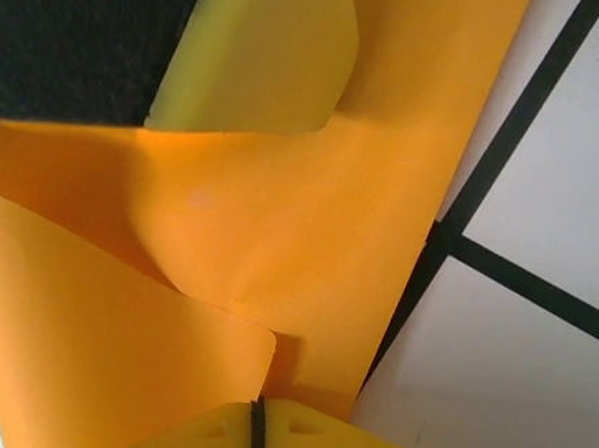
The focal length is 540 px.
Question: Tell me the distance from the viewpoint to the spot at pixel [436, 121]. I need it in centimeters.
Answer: 9.5 cm or so.

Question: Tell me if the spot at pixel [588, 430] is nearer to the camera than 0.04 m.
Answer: Nope.

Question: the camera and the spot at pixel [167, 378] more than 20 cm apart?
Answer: Nope.

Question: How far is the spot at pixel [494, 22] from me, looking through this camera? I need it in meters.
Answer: About 0.095 m from the camera.

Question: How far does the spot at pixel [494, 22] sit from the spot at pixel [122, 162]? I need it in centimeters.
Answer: Around 7.5 cm, point to point.

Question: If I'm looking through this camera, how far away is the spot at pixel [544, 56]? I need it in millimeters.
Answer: Around 95 mm.

